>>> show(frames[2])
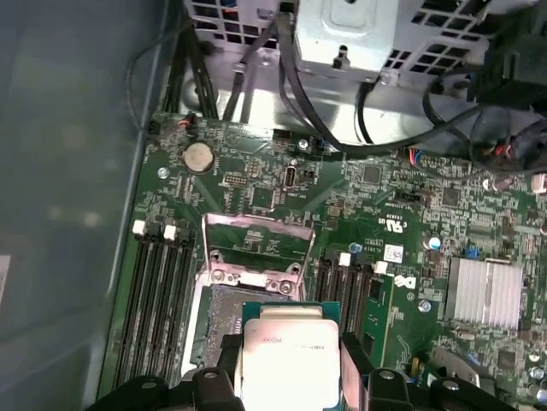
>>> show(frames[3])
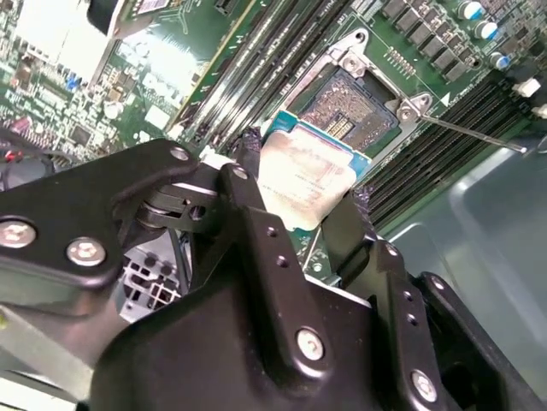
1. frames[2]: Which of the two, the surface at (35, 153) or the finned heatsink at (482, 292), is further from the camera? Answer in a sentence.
I think the finned heatsink at (482, 292).
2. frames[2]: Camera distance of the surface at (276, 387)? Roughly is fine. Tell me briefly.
Approximately 14 centimetres.
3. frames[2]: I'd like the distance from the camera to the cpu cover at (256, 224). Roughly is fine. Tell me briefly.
Looks like 24 centimetres.
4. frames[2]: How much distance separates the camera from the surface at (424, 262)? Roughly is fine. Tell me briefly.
Roughly 24 centimetres from the viewpoint.
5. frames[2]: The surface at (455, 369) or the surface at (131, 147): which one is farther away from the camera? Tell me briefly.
the surface at (131, 147)
